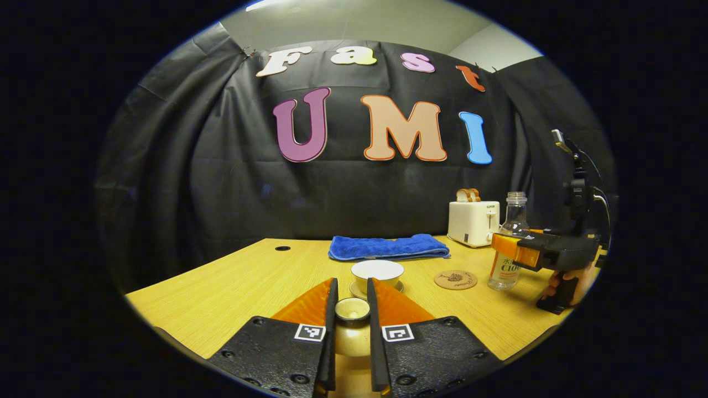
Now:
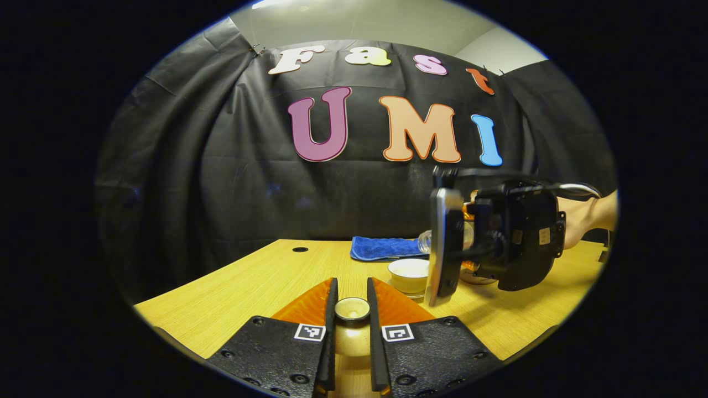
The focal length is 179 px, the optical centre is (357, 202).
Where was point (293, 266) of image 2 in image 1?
[272, 264]
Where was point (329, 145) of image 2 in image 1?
[310, 145]
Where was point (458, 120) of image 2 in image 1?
[445, 117]
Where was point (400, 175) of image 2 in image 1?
[381, 174]
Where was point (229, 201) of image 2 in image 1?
[218, 202]
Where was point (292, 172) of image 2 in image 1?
[277, 172]
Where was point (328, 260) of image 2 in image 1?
[308, 259]
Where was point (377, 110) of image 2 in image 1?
[359, 109]
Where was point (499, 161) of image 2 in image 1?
[488, 159]
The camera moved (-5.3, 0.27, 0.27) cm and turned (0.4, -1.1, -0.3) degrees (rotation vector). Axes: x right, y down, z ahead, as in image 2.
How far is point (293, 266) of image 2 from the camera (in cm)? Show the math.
Match in image 1: (272, 264)
Lens distortion: too large to triangulate
Depth ~ 38.7 cm
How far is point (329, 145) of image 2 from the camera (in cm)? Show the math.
Match in image 1: (310, 145)
Lens distortion: too large to triangulate
Depth ~ 56.6 cm
